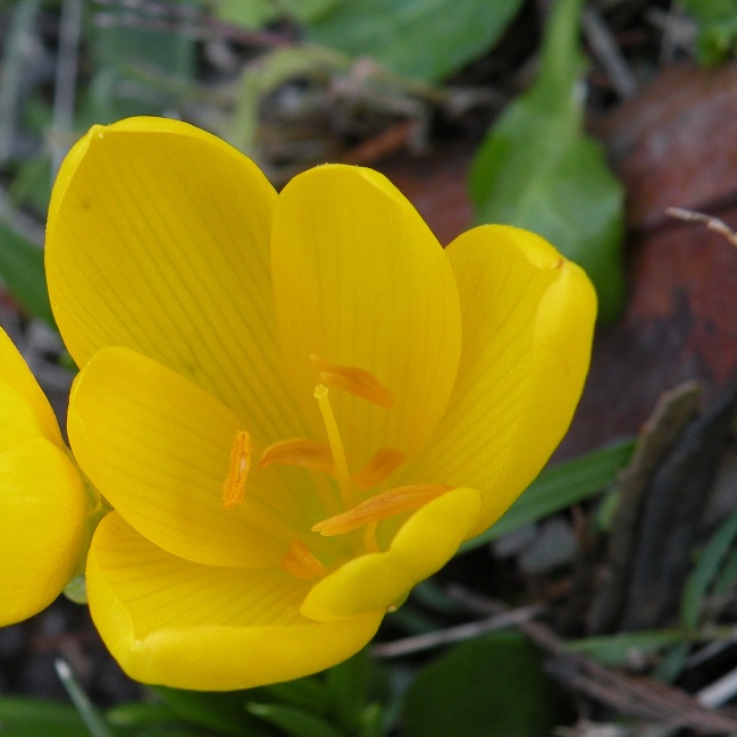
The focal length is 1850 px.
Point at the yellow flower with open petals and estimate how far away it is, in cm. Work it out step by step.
Position in the image: (289, 394)
Opposite edges: (289, 186), (289, 675)
Span in the image = 675 − 186 = 489 px
Real span ≈ 4.4 cm
Depth = focal length × real span ÷ span in the image = 1850 × 4.4 ÷ 489 = 16.6 cm
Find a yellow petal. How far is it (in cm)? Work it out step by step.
Position in the image: (169, 260)
Opposite edges: (90, 130), (276, 438)
Span in the image = √((276 − 90)² + (438 − 130)²) = 360 px
Real span ≈ 3.3 cm
Depth = focal length × real span ÷ span in the image = 1850 × 3.3 ÷ 360 = 17.0 cm
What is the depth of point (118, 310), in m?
0.171
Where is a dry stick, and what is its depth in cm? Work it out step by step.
Position in the image: (454, 633)
Opposite edges: (371, 654), (539, 611)
Span in the image = √((539 − 371)² + (654 − 611)²) = 173 px
Real span ≈ 1.8 cm
Depth = focal length × real span ÷ span in the image = 1850 × 1.8 ÷ 173 = 19.2 cm
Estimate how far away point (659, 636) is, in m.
0.183
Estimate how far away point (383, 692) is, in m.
0.207
